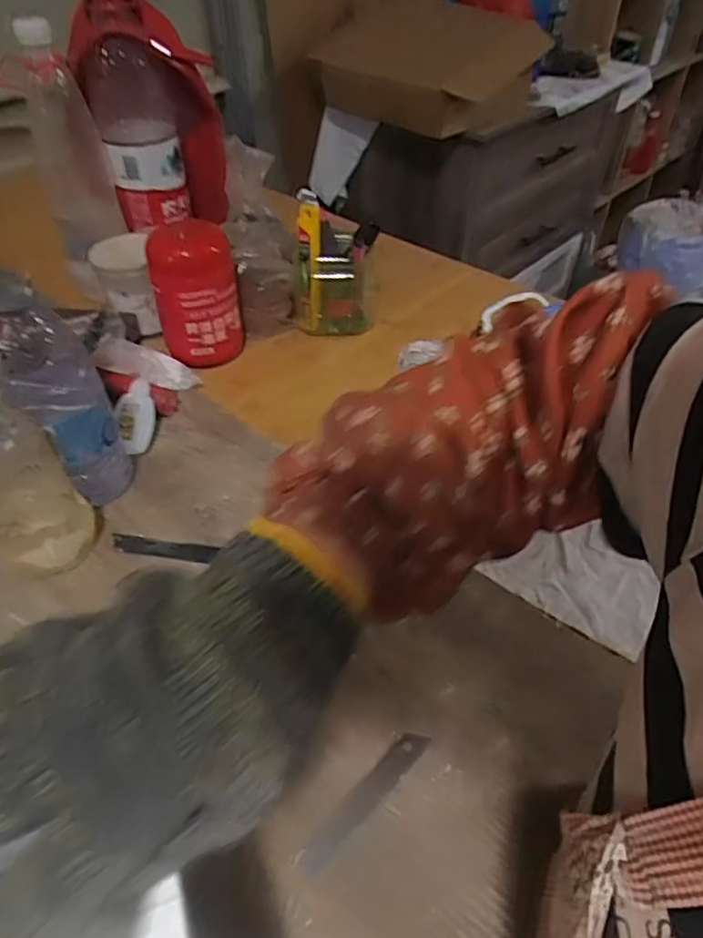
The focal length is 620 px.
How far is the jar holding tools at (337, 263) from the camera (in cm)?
72.4
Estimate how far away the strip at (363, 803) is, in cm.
35.6
